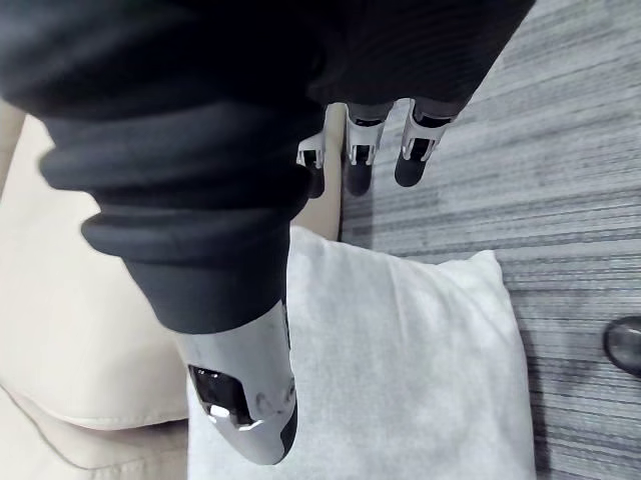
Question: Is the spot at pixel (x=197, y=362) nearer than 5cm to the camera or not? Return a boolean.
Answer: false

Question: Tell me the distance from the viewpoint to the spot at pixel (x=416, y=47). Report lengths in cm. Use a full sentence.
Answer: From where the picture was taken, the spot at pixel (x=416, y=47) is about 6.6cm away.

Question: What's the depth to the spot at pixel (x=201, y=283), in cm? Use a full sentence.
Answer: The estimated depth of the spot at pixel (x=201, y=283) from the camera is 6.2cm.

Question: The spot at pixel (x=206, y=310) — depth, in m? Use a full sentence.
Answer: Looking through the camera, the spot at pixel (x=206, y=310) is about 0.065m away.

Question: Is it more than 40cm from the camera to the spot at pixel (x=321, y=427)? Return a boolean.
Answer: false

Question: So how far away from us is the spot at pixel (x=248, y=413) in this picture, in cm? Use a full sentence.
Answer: In camera coordinates, the spot at pixel (x=248, y=413) has a depth of 7.7cm.

